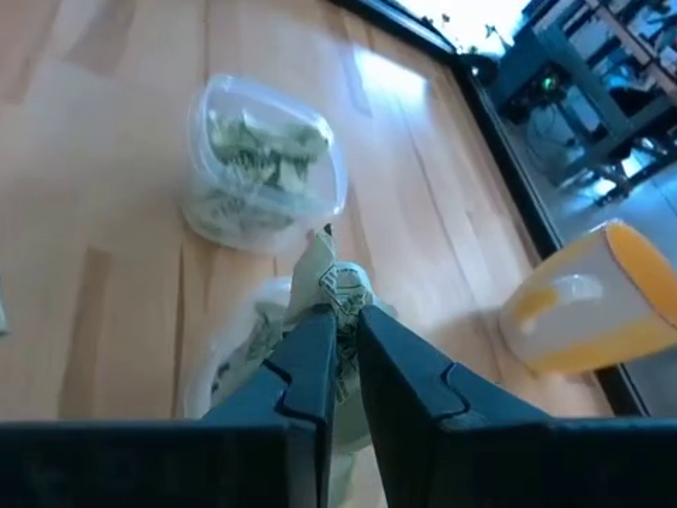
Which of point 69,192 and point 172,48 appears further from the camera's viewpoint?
point 172,48

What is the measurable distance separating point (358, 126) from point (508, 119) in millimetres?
3332

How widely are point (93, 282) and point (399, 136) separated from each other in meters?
0.326

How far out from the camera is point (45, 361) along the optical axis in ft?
0.572

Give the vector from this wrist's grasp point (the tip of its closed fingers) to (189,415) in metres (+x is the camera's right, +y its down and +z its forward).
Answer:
(-0.067, 0.050, 0.082)

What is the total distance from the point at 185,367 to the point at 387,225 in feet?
0.651

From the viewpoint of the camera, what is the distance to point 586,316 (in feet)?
0.964

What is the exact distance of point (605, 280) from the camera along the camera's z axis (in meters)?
0.287

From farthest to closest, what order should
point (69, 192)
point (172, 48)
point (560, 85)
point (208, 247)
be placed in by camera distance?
point (560, 85), point (172, 48), point (208, 247), point (69, 192)

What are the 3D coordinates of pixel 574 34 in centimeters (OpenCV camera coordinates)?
(177.1, -164.8, 352.5)

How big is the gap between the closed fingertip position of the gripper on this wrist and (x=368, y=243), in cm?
22.4

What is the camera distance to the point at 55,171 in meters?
0.221

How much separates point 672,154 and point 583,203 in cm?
64.6

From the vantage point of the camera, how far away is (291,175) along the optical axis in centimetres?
24.5

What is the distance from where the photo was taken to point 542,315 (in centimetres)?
30.4

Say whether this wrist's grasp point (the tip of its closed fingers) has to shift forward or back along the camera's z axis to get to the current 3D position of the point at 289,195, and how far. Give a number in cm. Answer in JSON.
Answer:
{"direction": "forward", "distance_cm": 12.2}

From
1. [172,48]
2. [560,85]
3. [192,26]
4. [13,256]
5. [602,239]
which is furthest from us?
[560,85]

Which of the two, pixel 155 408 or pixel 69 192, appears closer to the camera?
pixel 155 408

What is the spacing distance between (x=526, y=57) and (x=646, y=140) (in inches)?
38.29

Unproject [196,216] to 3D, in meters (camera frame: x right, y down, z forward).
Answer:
(-0.075, -0.020, 0.239)

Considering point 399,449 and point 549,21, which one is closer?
point 399,449

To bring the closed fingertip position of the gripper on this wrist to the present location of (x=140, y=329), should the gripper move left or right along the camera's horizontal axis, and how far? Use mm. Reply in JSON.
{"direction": "left", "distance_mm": 94}

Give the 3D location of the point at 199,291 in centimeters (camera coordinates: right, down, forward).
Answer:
(-7.1, 1.9, 23.2)

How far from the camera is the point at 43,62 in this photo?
253 mm

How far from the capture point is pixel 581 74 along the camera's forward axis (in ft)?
10.147

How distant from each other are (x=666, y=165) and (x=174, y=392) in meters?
3.872

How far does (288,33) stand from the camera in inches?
17.35
